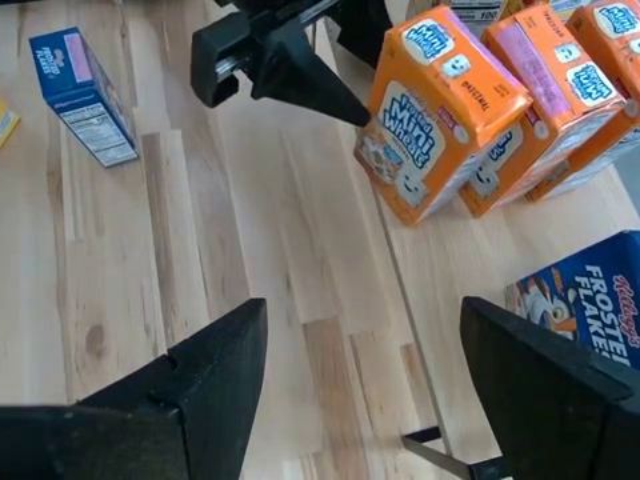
Is the point at (491, 452) nearer than 20 centimeters to the camera or not? -> No
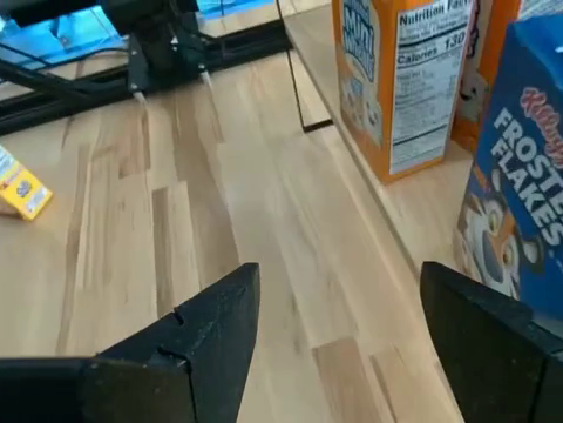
Is the point at (320, 196) nearer than 90 centimeters to the camera or not? -> Yes
